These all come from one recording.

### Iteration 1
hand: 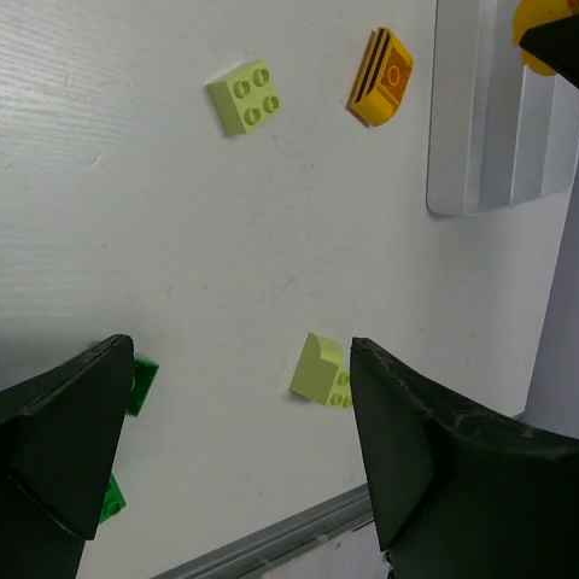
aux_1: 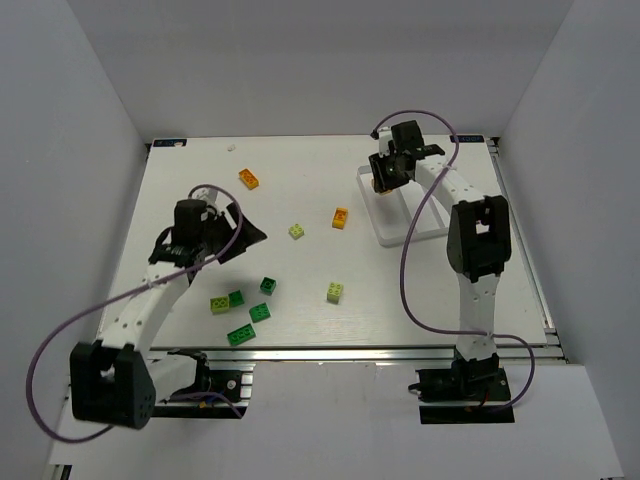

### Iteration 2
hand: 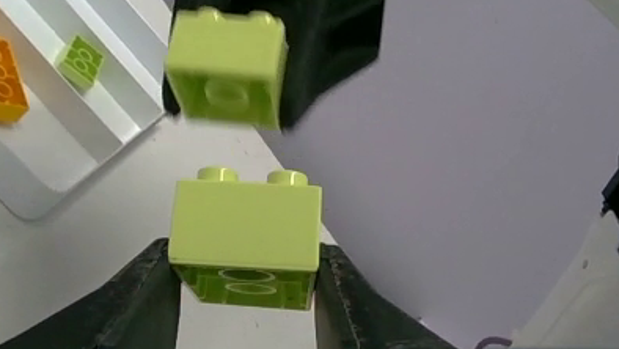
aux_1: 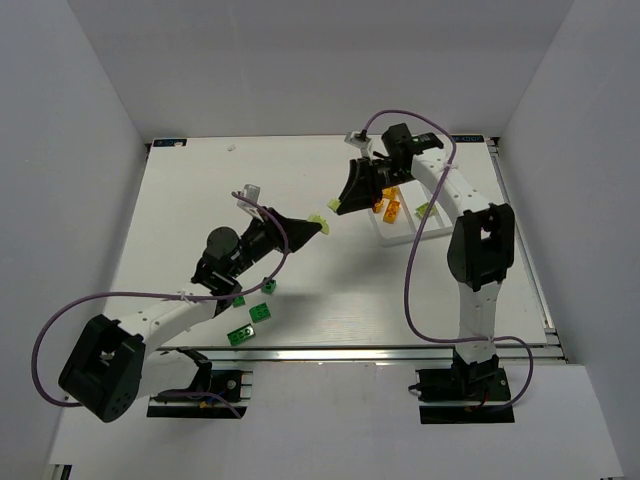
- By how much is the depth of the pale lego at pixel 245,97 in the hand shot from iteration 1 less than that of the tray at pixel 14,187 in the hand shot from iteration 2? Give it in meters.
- 0.134 m
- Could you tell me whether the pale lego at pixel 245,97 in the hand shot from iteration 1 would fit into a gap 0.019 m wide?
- no
